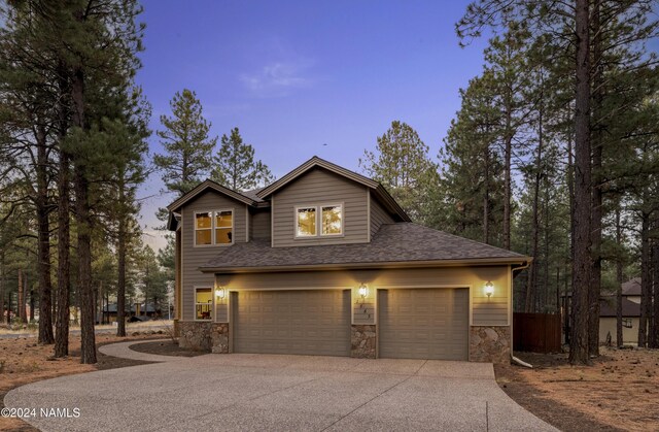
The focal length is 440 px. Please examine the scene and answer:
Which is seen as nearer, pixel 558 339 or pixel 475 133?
pixel 558 339

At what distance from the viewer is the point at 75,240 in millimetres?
34656

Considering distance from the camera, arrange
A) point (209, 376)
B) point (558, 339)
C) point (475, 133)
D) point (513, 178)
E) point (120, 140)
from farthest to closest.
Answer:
point (513, 178) → point (475, 133) → point (558, 339) → point (120, 140) → point (209, 376)

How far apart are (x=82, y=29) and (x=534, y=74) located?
62.3 ft

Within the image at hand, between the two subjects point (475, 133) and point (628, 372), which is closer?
point (628, 372)

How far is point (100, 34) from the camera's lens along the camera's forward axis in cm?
1261

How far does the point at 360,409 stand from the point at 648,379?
23.3 feet

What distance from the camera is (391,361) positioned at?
40.3ft

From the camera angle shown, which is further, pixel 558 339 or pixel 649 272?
pixel 649 272

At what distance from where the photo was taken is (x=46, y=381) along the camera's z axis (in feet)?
30.6

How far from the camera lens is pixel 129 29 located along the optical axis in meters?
13.4

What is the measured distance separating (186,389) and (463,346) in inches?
296

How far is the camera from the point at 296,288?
45.4ft

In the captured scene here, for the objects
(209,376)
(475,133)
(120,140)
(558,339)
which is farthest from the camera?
(475,133)

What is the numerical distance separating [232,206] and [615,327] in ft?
106

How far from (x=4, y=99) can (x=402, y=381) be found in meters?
14.5

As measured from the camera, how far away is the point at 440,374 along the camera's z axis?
33.5 feet

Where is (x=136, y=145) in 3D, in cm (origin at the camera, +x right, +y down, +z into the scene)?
(-601, -218, 1363)

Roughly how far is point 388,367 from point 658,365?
7.83 metres

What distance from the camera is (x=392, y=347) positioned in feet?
42.2

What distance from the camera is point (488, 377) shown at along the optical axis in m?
9.69

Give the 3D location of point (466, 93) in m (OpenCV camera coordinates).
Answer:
(7.60, -6.78, 24.23)

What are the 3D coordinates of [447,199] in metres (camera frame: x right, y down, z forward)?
(7.91, -1.10, 29.39)
